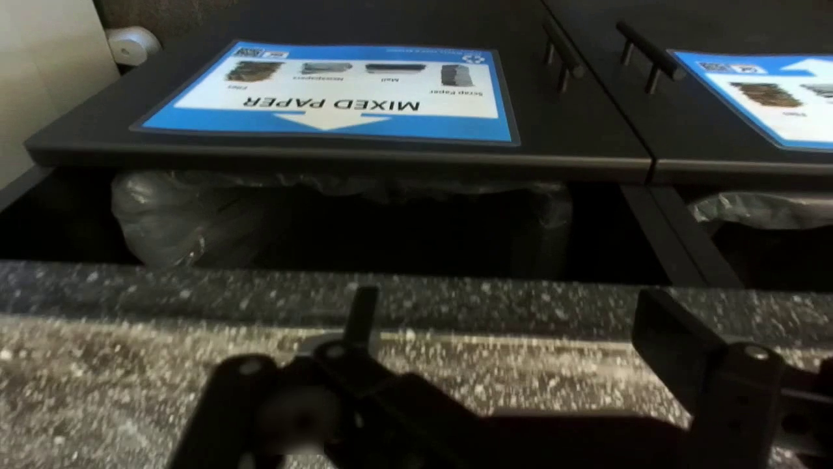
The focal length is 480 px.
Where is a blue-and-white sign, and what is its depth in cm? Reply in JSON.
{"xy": [397, 92], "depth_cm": 42.4}
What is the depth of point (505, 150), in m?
0.342
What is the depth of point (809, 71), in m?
0.489
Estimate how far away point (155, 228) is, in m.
0.423
